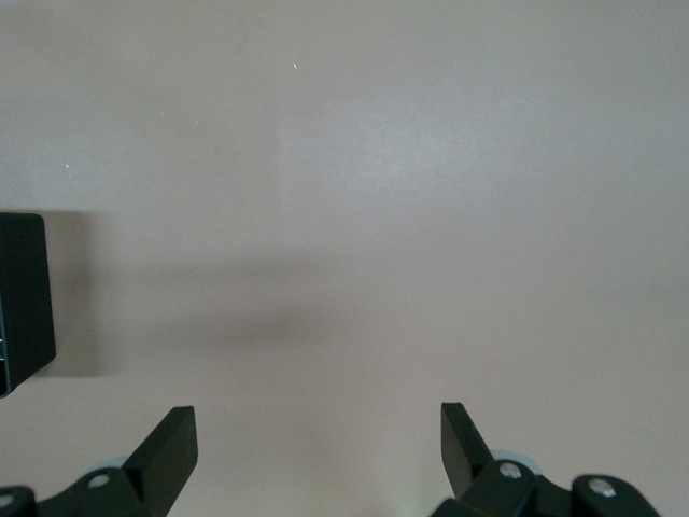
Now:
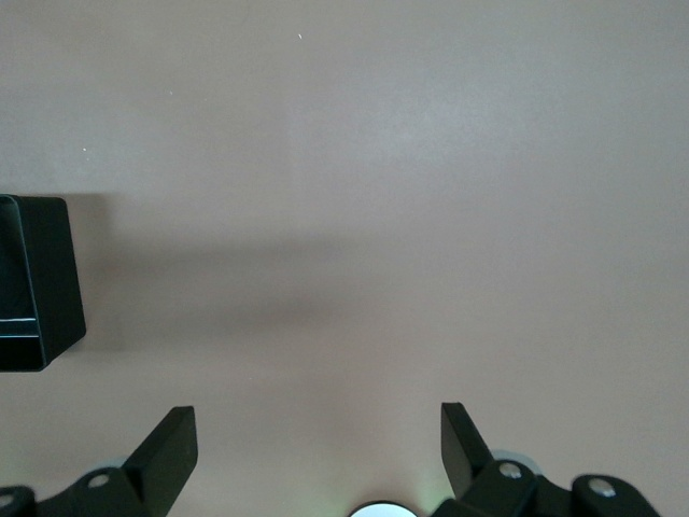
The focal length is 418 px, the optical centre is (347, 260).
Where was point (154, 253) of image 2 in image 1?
[134, 275]
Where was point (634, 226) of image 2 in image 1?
[612, 262]
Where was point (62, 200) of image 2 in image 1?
[40, 217]
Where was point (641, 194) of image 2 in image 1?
[618, 232]
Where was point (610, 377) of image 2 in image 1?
[589, 410]
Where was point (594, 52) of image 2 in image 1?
[575, 96]
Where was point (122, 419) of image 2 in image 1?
[88, 449]
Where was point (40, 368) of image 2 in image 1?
[4, 394]
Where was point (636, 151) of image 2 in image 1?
[614, 191]
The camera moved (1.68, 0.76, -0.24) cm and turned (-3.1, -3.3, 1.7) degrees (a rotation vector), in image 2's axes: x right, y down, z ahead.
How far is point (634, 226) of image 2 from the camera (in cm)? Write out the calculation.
In image 1: (612, 262)
Lens distortion: small
Corrected for the turn = (612, 262) rotated by (3.1, 3.3, -1.7) degrees = (647, 230)
Disparity in x = 647 − 634 = 13 px
Pixels from centre = 647 − 347 = 300 px
Depth = (focal length × move right − pixels from centre × move ahead) / disparity = (418 × 1.68 − 300 × (-0.24)) / 13 = (702.24 − (-72)) / 13 = 774.24 / 13 = 59.6 cm
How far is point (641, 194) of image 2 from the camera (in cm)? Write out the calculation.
In image 1: (618, 232)
Lens distortion: small
Corrected for the turn = (618, 232) rotated by (3.1, 3.3, -1.7) degrees = (654, 199)
Disparity in x = 654 − 641 = 13 px
Pixels from centre = 654 − 347 = 307 px
Depth = (focal length × move right − pixels from centre × move ahead) / disparity = (418 × 1.68 − 307 × (-0.24)) / 13 = (702.24 − (-73.68)) / 13 = 775.92 / 13 = 59.7 cm
